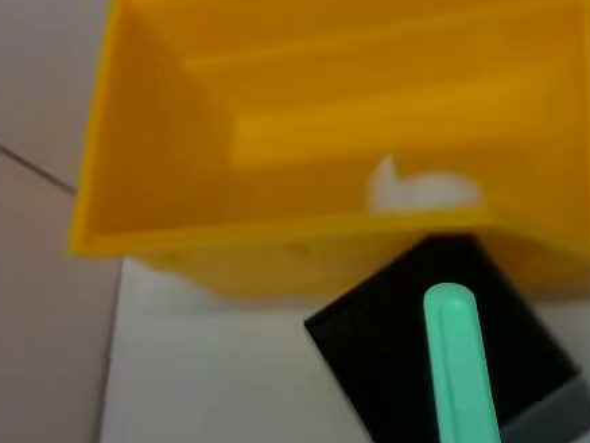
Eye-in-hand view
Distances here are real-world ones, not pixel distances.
Question: how far is it the point at [248, 388] to the point at [182, 100]
Say it as you would aloud.
Answer: sixteen centimetres

Question: What's the distance from my viewpoint to the point at [248, 388]? Say it as you would aloud.
Answer: forty-three centimetres

Question: Tell me the distance from the viewpoint to the point at [358, 186]. Say it as you would aloud.
Answer: forty-four centimetres

